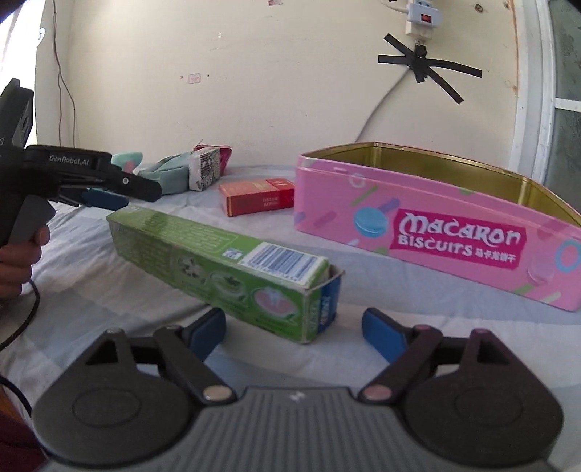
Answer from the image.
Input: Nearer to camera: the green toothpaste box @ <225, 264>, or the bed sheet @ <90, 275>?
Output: The green toothpaste box
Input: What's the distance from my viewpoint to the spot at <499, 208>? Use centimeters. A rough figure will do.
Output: Approx. 15 centimeters
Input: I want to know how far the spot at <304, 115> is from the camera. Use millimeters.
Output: Approx. 508 millimeters
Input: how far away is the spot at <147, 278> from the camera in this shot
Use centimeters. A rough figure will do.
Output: Approx. 18 centimeters
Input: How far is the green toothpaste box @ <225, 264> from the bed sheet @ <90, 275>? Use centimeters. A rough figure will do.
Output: Approx. 15 centimeters
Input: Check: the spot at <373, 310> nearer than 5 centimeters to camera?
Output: No
